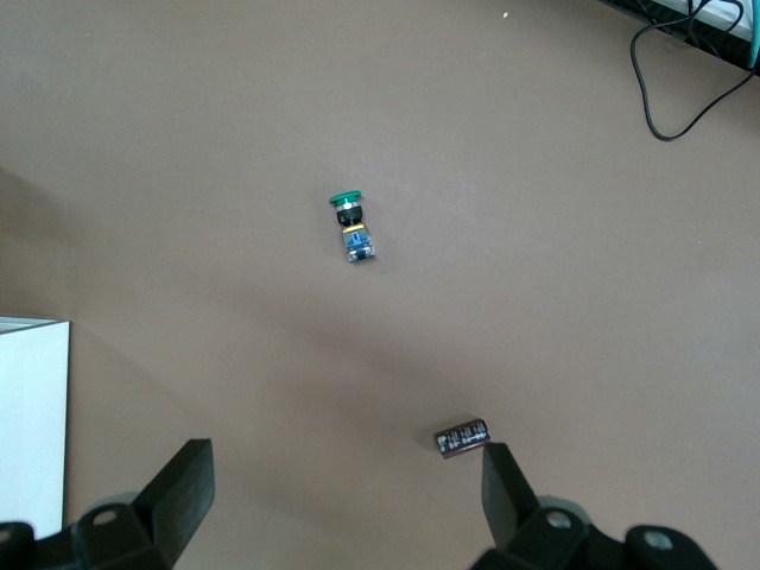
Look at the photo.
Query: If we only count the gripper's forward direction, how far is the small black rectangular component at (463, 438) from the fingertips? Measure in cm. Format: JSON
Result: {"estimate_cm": 36.3}
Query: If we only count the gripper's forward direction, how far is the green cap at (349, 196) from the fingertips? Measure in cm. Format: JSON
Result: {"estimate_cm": 37.5}
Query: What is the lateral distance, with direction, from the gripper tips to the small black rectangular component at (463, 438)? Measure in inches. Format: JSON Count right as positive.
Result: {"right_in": 4.3}
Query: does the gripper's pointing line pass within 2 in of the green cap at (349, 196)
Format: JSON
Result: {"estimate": false}
